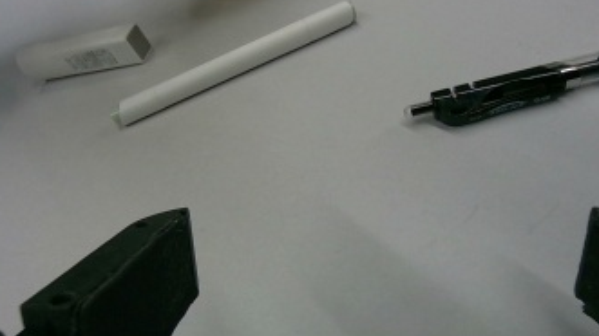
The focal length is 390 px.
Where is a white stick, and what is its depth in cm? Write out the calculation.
Pixel: (239, 62)
Edge pixels: (113, 118), (355, 9)
Size in pixels = sqrt((355 - 113)^2 + (118 - 9)^2) = 265 px
Actual size ≈ 14.6 cm
Depth = focal length * actual size / size in pixels = 390 * 14.6 / 265 = 21.5 cm
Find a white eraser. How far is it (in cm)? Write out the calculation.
Pixel: (82, 51)
Edge pixels: (18, 67), (147, 41)
Size in pixels = sqrt((147 - 18)^2 + (67 - 41)^2) = 132 px
Actual size ≈ 9.2 cm
Depth = focal length * actual size / size in pixels = 390 * 9.2 / 132 = 27.2 cm
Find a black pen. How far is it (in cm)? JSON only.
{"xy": [552, 76], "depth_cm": 14.9}
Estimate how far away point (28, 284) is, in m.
0.17
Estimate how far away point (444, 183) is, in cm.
14.4
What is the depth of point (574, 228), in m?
0.12
